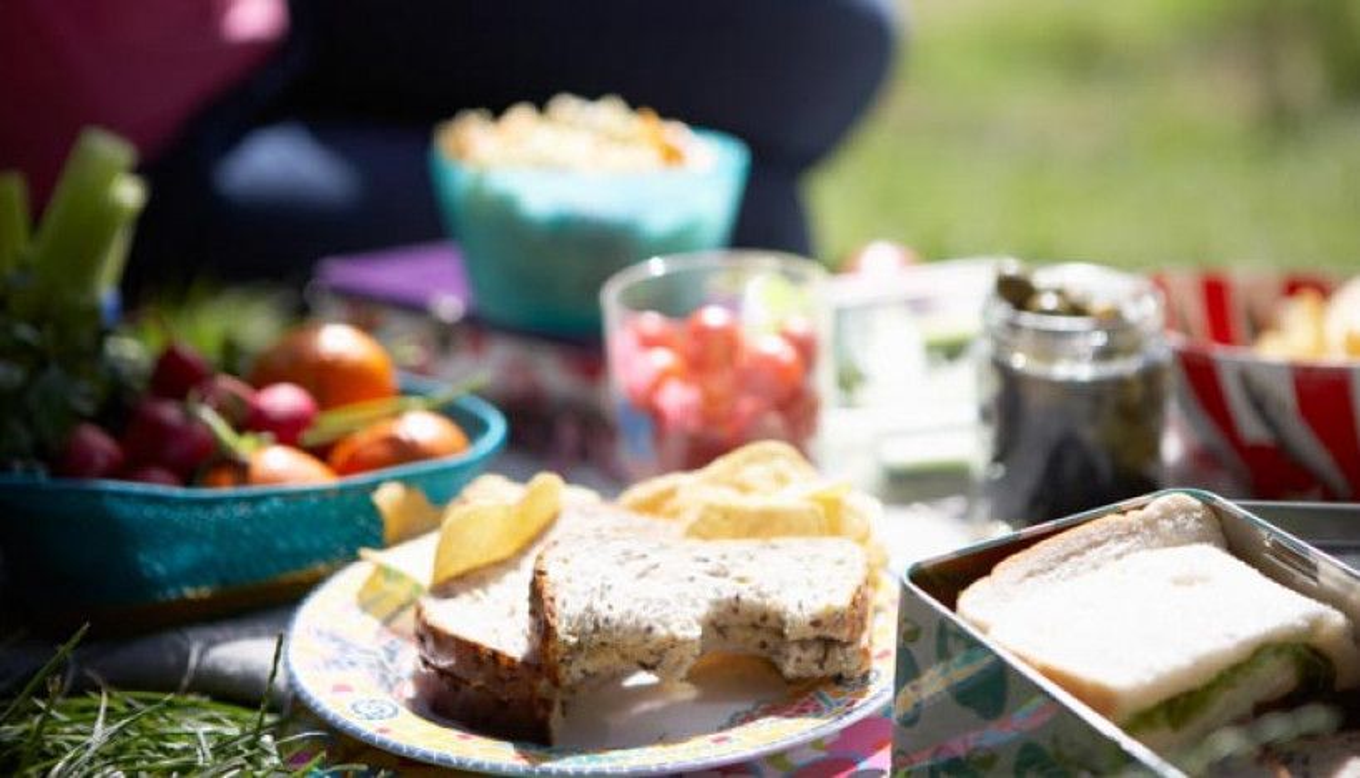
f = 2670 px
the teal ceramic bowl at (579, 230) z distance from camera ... 47 inches.
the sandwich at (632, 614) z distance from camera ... 33 inches.
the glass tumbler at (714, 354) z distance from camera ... 42 inches.
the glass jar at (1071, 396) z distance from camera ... 39 inches.
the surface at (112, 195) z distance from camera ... 47 inches.
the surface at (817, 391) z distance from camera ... 42 inches.
